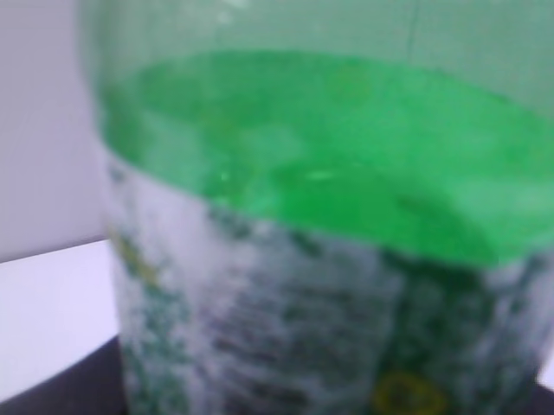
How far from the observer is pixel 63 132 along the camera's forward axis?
0.31 metres

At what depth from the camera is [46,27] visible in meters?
0.27

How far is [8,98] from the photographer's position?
0.28 metres

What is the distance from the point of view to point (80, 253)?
0.28 metres

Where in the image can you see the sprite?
[320, 234]

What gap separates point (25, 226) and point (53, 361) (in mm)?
137

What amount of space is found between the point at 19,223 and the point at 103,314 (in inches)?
4.74

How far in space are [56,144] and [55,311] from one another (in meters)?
0.13

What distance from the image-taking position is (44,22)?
0.27 m

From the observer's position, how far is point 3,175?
291 millimetres

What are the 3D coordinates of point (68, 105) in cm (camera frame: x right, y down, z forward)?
(-14.8, -6.3, 30.0)

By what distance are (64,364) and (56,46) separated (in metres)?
0.20

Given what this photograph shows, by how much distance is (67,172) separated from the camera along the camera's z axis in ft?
1.04

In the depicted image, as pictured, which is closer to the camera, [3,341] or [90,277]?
[3,341]

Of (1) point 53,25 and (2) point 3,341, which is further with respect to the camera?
(1) point 53,25

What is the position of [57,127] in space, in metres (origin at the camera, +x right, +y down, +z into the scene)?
(-0.157, -0.048, 0.302)

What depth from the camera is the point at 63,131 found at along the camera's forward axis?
0.31 metres
